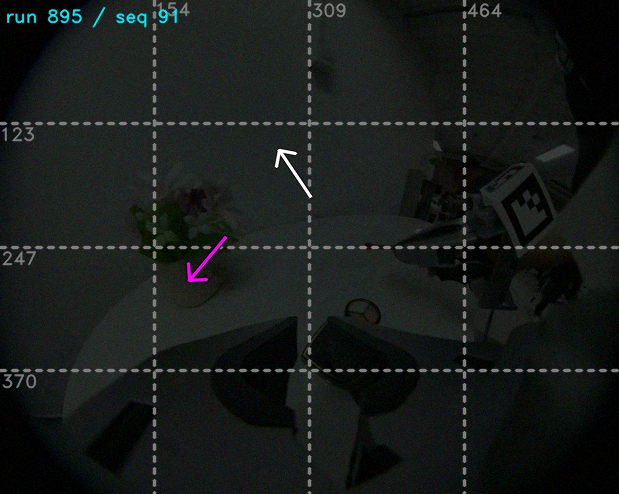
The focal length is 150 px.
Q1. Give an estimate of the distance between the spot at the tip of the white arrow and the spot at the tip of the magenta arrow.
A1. Approx. 0.389 m.

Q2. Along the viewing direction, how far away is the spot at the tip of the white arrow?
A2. Approx. 0.370 m.

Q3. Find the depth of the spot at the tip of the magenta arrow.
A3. Approx. 0.167 m.

